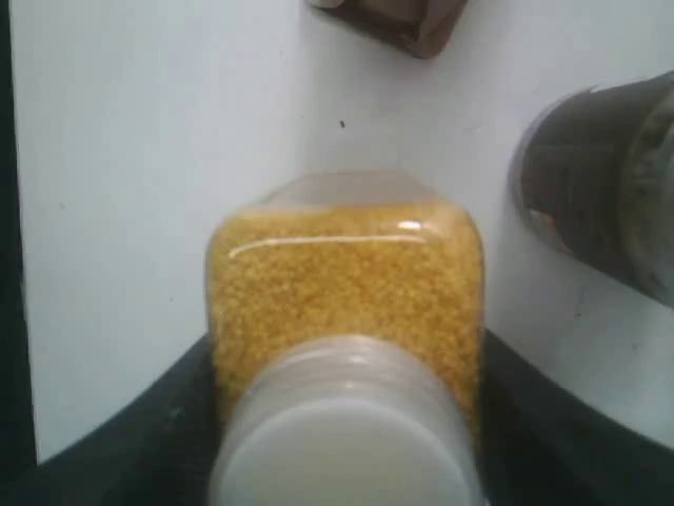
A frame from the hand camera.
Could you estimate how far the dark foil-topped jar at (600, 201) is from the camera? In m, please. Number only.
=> 0.144
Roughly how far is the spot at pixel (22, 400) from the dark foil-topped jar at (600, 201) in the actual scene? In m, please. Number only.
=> 0.259
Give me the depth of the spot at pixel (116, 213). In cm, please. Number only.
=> 23.5
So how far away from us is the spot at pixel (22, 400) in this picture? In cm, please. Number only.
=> 24.8
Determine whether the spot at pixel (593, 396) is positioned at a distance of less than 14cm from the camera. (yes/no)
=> no
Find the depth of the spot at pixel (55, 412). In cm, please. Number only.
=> 24.8
